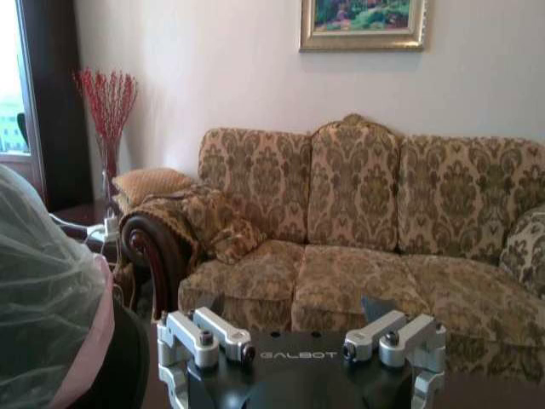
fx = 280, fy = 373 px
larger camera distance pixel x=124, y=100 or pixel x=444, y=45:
pixel x=124, y=100
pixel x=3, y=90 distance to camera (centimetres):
202
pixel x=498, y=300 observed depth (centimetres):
115
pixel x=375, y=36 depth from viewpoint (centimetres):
182
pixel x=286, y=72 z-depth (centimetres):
197
